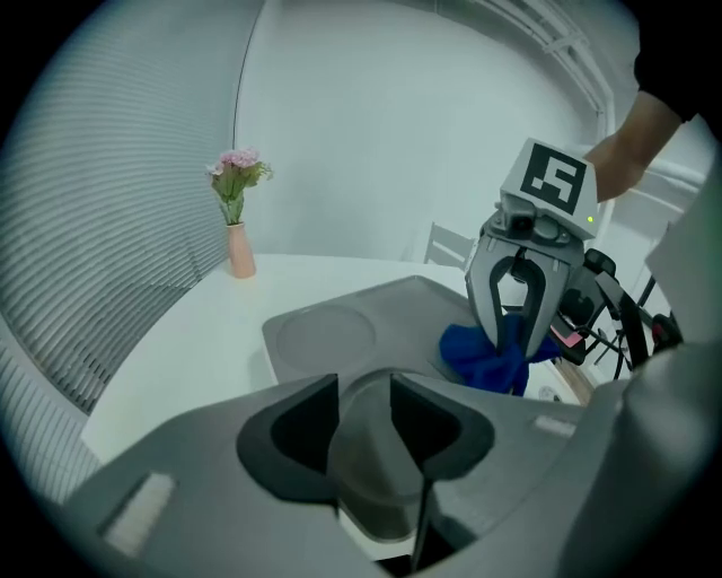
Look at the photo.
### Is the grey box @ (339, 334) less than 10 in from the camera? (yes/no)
Yes

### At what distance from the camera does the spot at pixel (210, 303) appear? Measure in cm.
28.2 cm

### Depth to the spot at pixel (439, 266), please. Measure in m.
0.567 m

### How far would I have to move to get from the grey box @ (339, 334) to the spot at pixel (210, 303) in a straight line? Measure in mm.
313 mm

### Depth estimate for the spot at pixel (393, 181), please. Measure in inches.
35.9 in

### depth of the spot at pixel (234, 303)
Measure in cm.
29.5 cm

